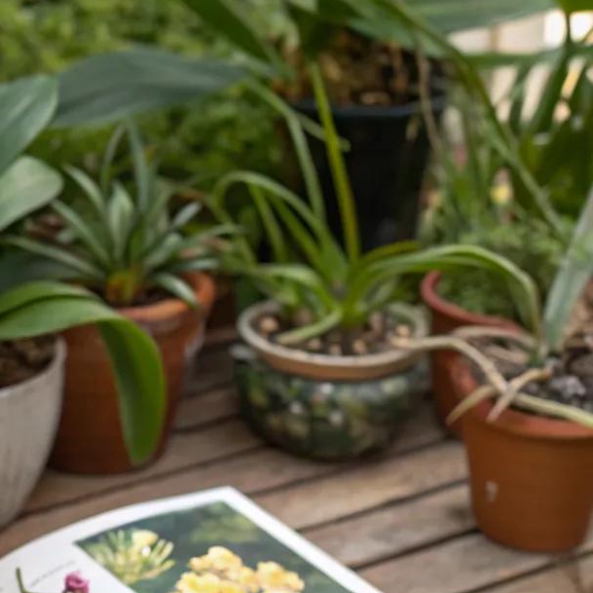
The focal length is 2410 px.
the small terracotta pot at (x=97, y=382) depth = 1.54 metres
